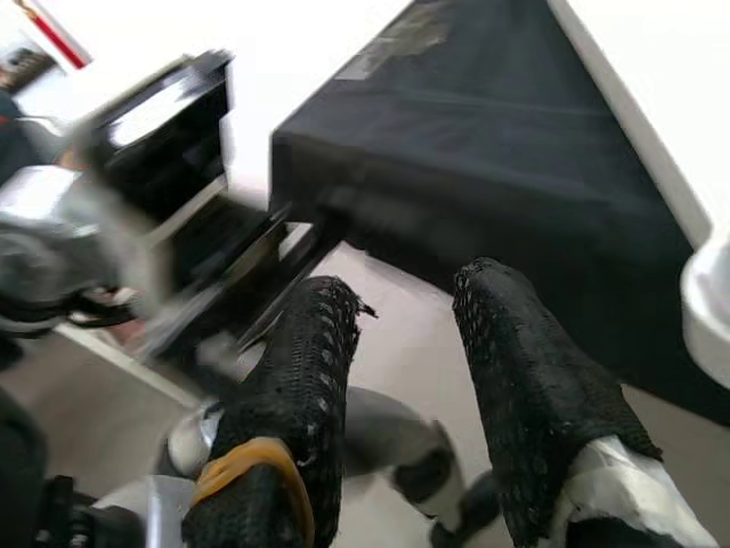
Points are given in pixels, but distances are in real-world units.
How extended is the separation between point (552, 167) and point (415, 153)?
0.365 ft

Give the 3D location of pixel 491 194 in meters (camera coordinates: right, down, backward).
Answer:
(0.080, -0.048, -0.294)

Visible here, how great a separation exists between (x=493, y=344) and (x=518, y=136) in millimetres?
268

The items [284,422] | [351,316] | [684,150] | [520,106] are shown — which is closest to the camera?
[284,422]

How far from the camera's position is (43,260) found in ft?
0.640

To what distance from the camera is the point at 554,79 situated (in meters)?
0.335

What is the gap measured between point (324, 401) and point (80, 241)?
168 millimetres

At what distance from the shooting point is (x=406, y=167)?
353 mm

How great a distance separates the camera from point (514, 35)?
406 mm

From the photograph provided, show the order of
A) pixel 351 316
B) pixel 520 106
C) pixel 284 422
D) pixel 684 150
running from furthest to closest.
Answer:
pixel 520 106 → pixel 684 150 → pixel 351 316 → pixel 284 422

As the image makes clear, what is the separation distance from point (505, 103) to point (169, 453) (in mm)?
328

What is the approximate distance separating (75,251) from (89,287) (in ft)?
0.058

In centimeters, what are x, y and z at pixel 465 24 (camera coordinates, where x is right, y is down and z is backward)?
(10.0, -24.3, -45.8)

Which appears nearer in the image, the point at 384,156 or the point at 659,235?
the point at 659,235

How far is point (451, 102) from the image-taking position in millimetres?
381

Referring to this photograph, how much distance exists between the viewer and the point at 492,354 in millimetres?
76

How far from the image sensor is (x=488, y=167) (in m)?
0.306

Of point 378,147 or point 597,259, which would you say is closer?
point 597,259

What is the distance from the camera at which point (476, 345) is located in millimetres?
86

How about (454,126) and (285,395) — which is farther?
(454,126)

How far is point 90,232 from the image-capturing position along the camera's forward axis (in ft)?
0.605

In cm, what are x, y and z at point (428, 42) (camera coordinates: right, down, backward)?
(6.3, -22.4, -45.7)
